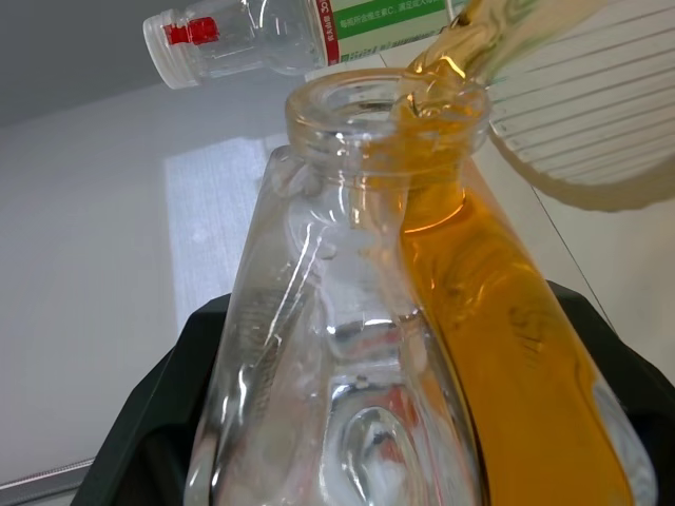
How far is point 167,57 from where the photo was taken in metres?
0.229

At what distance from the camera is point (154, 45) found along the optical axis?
0.228 m

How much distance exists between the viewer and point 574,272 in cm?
22.9

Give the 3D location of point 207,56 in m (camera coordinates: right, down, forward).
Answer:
(-0.072, -0.107, 0.230)

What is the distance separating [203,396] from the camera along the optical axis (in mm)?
63

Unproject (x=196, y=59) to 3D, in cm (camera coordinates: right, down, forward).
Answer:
(-7.8, -10.6, 23.1)

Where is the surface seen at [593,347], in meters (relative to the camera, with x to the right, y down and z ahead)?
(0.041, 0.016, 0.065)

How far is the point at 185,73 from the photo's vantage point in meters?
0.237

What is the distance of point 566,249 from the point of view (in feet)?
0.750

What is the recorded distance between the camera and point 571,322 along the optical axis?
6.7 centimetres

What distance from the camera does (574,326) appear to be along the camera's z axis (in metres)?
0.067

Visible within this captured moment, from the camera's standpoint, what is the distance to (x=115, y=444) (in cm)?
6.0
